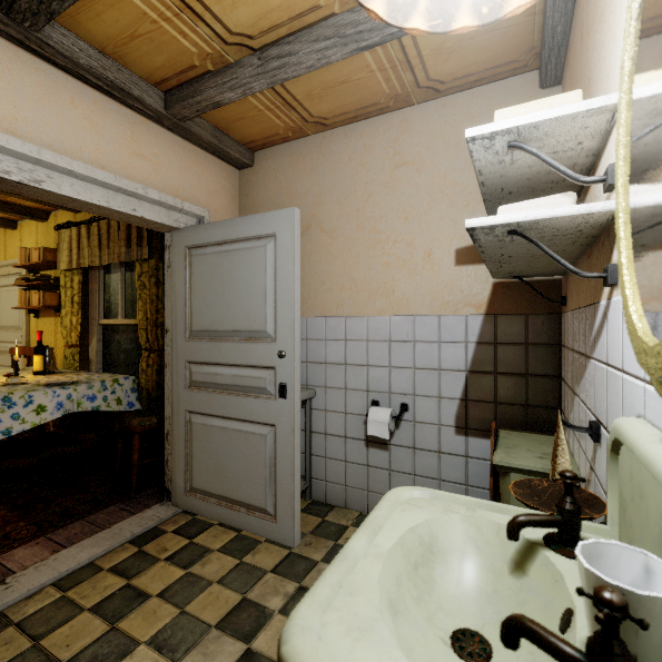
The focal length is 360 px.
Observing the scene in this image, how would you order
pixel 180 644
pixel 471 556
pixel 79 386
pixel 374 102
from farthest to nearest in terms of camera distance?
pixel 79 386 → pixel 374 102 → pixel 180 644 → pixel 471 556

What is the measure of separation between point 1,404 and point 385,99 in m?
3.58

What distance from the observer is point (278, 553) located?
2.20m

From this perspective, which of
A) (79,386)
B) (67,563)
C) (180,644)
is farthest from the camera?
(79,386)

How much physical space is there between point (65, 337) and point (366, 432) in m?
3.91

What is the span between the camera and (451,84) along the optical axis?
2234 mm

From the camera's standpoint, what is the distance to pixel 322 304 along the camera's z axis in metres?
2.82

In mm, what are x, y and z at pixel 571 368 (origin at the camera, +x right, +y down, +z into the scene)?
(1134, 177, 1687)

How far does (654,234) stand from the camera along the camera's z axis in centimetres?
54

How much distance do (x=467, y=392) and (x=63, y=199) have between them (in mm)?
2705

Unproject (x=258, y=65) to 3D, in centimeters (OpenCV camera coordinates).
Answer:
(-40, -148, 196)

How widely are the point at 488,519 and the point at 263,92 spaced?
262 cm

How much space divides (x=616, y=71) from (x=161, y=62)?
2254mm

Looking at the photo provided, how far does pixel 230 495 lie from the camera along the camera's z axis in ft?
8.00

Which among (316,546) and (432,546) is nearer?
(432,546)

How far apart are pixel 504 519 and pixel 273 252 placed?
1880 millimetres

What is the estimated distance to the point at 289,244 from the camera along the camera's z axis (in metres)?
2.19

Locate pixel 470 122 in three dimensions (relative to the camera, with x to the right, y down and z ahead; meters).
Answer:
(0.90, -1.35, 2.29)

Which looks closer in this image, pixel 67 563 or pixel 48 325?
pixel 67 563

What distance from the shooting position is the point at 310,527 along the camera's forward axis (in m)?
2.48

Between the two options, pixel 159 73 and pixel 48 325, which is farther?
pixel 48 325

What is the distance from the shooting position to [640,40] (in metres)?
0.60

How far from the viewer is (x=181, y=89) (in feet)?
7.38
